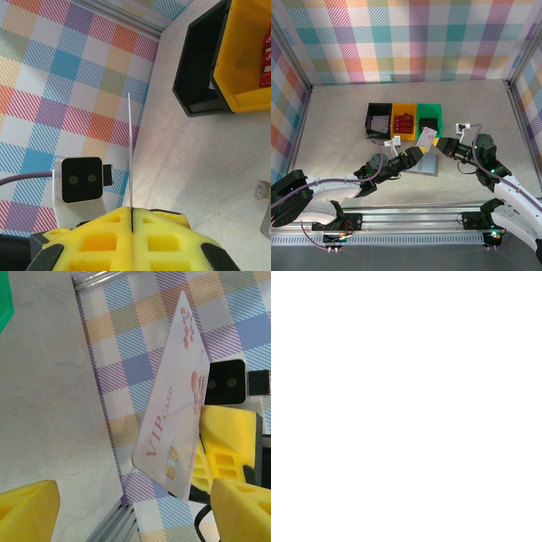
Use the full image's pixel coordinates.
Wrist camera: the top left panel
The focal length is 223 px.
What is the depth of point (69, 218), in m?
0.200
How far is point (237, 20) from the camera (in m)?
0.324
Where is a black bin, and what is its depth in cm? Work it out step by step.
Location: (198, 85)
Endpoints: (200, 115), (200, 16)
Apparent span = 115 − 16 = 99 px
Real span ≈ 18.3 cm
Depth = focal length × real span / apparent span = 223 × 18.3 / 99 = 41.2 cm
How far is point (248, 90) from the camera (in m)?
0.329
